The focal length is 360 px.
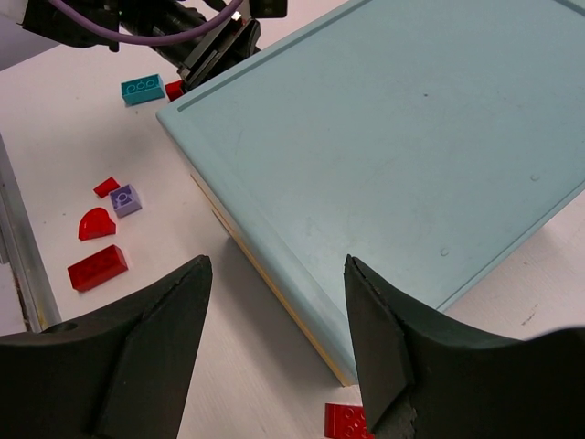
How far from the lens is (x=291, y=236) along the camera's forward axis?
8.48 inches

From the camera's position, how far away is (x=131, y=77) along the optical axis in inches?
24.30

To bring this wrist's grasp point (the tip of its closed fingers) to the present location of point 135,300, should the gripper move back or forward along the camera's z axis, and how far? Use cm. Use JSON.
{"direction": "back", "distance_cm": 5.3}

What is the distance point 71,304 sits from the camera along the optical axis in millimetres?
453

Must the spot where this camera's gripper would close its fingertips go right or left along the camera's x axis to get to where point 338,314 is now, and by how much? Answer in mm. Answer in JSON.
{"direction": "right", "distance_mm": 31}

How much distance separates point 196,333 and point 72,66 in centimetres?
70.9

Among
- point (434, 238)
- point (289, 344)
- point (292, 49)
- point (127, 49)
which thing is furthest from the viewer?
point (127, 49)

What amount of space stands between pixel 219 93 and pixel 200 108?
1.9 centimetres

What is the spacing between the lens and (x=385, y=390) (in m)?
0.087

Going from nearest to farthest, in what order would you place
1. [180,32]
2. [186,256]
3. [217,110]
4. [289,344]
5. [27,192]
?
[217,110]
[180,32]
[289,344]
[186,256]
[27,192]

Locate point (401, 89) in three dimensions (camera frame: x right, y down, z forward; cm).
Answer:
(7.9, -9.8, 25.8)

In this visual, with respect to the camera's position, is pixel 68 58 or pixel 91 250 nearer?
pixel 91 250

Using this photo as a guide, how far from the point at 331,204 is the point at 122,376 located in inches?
6.58

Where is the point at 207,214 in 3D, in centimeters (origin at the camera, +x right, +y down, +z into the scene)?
(-11.8, -1.4, 49.2)

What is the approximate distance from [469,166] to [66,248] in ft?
1.645

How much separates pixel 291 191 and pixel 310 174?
0.018 meters

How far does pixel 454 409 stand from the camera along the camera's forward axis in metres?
0.057

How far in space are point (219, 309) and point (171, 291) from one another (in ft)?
1.136

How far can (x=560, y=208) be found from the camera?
0.210m

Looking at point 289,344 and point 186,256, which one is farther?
point 186,256

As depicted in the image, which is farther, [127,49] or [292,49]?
[127,49]

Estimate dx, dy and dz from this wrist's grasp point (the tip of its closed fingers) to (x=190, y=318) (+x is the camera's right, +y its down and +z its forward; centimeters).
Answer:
(-2.8, 1.5, -2.8)

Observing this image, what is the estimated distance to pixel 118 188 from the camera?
0.494m

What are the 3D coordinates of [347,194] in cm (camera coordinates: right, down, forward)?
(3.5, -1.9, 22.5)

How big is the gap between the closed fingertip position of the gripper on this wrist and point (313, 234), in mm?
69

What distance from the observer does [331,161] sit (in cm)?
23.7

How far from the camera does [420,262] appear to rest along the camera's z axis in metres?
0.203
